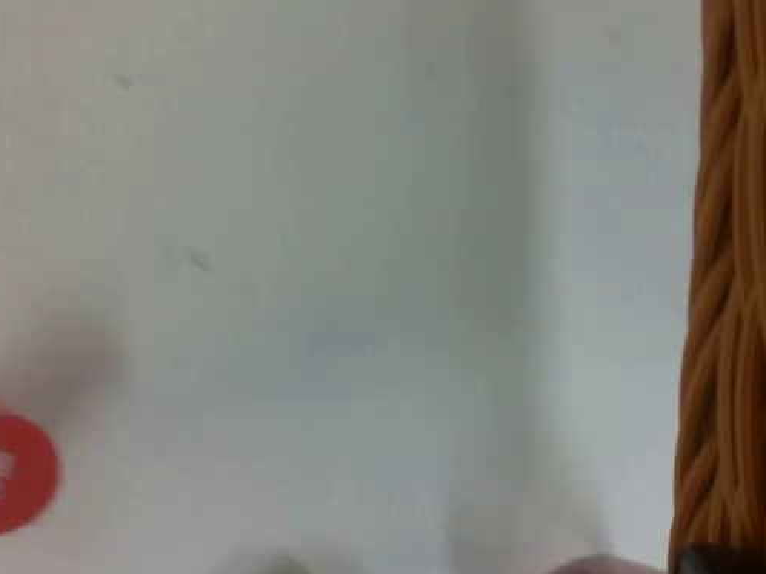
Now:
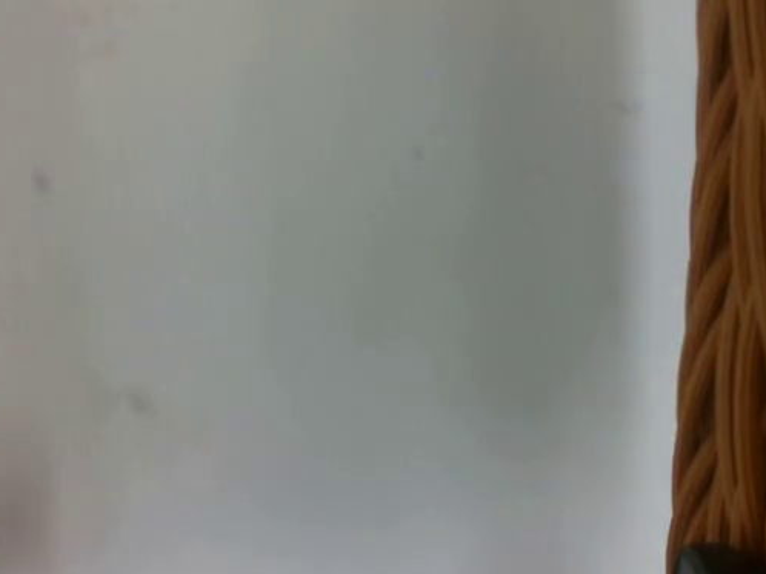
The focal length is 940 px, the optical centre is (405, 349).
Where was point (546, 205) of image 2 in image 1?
[536, 114]
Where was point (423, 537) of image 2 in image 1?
[436, 394]
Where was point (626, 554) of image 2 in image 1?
[615, 422]
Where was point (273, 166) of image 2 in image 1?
[301, 72]
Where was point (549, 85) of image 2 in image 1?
[536, 11]
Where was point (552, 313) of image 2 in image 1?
[544, 208]
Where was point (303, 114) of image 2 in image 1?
[326, 29]
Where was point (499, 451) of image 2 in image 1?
[500, 325]
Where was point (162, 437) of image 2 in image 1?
[216, 294]
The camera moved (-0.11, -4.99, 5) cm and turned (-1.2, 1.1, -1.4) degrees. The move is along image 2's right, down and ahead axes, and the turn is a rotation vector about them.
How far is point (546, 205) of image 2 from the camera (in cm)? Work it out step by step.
In image 1: (536, 114)
Lens distortion: small
With the camera's turn undone = (536, 114) rotated by (1.2, -1.1, 1.4) degrees = (524, 97)
Parallax in y = 97 − 205 = -108 px
Pixels from centre = 97 − 349 = -252 px
Depth = (focal length × move down − pixels from centre × move ahead) ÷ parallax = (940 × (-4.99) − (-252) × 5) ÷ (-108) = (-4690.6 − (-1260)) ÷ (-108) = -3430.6 ÷ (-108) = 31.8 cm
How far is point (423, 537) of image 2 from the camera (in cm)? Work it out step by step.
In image 1: (436, 394)
Lens distortion: small
With the camera's turn undone = (436, 394) rotated by (1.2, -1.1, 1.4) degrees = (417, 375)
Parallax in y = 375 − 537 = -162 px
Pixels from centre = 375 − 349 = 26 px
Depth = (focal length × move down − pixels from centre × move ahead) ÷ parallax = (940 × (-4.99) − 26 × 5) ÷ (-162) = (-4690.6 − 130) ÷ (-162) = -4820.6 ÷ (-162) = 29.8 cm
